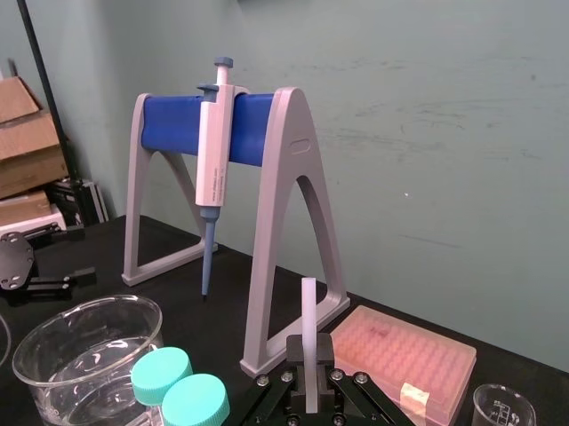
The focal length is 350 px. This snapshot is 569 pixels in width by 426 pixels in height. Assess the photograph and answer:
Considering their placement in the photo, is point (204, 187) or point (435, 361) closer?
point (435, 361)

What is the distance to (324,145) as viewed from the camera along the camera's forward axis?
2.478 ft

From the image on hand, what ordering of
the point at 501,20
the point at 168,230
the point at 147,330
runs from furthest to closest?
the point at 168,230
the point at 501,20
the point at 147,330

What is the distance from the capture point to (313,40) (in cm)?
69.4

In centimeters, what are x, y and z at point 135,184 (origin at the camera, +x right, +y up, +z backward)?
(-21.6, 4.9, -49.5)

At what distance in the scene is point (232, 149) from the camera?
358mm

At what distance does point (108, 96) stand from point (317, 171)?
1.247 metres

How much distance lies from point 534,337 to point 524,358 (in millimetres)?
329

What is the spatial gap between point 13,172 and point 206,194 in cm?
159.7

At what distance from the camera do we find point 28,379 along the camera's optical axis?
21.3cm

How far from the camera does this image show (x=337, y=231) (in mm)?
808

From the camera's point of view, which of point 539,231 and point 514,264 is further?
point 514,264

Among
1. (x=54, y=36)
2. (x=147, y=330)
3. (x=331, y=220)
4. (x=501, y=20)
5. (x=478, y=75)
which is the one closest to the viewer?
(x=147, y=330)

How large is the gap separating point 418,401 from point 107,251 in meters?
0.585

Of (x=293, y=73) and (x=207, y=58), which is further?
(x=207, y=58)

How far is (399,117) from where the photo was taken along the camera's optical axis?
2.080 feet

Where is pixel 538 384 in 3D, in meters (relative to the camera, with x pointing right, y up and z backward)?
(0.233, -0.155, -0.323)

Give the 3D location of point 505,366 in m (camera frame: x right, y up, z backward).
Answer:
(0.216, -0.147, -0.345)

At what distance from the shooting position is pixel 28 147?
1.479m

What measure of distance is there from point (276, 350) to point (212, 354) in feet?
0.243

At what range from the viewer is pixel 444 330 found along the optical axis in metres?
0.396

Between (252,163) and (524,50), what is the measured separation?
44.0 cm

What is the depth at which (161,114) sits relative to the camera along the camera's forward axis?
1.488 ft
